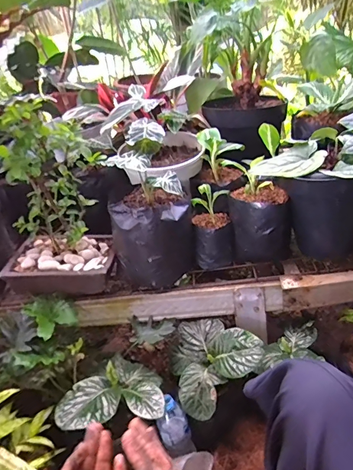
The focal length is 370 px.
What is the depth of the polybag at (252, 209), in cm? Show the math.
Edges: (252, 160), (266, 262)
Actual size ≈ 25.8 cm
Size in pixels = √((266 - 252)² + (262 - 160)²) = 103 px
Depth = focal length × actual size / size in pixels = 370 × 25.8 / 103 = 92.7 cm
